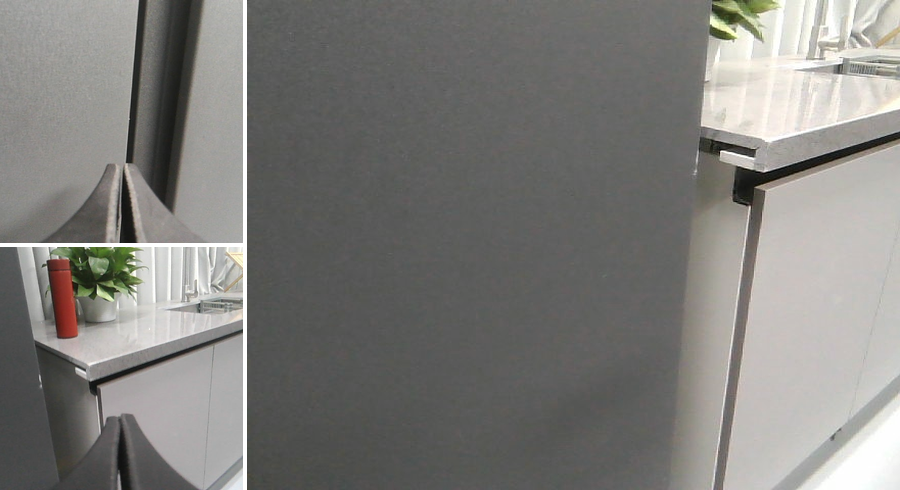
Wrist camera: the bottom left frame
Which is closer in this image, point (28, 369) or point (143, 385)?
point (28, 369)

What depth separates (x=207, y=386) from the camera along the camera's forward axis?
940mm

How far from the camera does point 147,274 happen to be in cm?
147.7

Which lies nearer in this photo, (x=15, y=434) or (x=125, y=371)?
(x=15, y=434)

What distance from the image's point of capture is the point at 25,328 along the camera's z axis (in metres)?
0.454

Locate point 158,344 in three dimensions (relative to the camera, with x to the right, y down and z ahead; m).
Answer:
(0.107, -0.069, 0.710)

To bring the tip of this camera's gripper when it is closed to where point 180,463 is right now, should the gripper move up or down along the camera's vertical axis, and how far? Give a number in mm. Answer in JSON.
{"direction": "down", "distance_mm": 331}

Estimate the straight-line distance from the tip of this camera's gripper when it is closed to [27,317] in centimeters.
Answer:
39.5

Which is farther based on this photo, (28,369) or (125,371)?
(125,371)

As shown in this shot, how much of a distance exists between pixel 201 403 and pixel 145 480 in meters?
0.933

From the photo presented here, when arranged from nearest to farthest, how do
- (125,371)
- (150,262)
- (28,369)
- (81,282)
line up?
(28,369), (125,371), (81,282), (150,262)

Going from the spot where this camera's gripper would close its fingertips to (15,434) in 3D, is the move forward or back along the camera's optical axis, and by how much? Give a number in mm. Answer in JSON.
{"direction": "forward", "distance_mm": 373}

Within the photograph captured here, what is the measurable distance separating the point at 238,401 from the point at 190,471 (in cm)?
40.0

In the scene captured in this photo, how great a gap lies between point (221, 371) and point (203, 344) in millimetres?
161

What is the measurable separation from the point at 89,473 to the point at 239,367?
112.3 cm

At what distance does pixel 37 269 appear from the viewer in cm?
110.7

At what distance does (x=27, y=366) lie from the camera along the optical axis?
473 mm

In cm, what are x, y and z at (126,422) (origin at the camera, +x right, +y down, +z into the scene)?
(0.2, 2.2, 10.4)

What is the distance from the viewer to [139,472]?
70 millimetres

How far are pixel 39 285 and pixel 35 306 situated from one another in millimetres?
98

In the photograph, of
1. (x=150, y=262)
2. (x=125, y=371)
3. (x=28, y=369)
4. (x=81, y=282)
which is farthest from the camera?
(x=150, y=262)

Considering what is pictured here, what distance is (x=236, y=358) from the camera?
1.035m

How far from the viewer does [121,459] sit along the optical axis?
9.3cm

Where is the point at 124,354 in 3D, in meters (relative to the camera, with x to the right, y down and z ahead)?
(0.009, -0.037, 0.640)

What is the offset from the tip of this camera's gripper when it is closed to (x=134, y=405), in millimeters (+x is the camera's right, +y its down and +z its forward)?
(37, 78, 596)

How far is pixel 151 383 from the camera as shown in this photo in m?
0.734

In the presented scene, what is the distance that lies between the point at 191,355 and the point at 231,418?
0.500 metres
